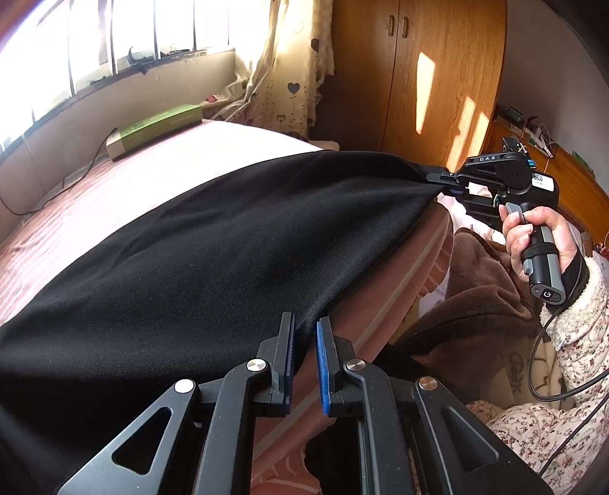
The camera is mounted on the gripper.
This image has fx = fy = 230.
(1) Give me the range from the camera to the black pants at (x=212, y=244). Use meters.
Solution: 0.170 meters
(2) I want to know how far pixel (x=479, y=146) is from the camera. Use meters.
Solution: 0.610 meters
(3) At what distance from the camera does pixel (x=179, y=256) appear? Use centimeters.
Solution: 16.0 centimeters
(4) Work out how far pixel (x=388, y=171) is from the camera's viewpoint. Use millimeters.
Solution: 264 millimeters
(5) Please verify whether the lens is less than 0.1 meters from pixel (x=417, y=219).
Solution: no
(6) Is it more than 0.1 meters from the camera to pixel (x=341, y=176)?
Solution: yes
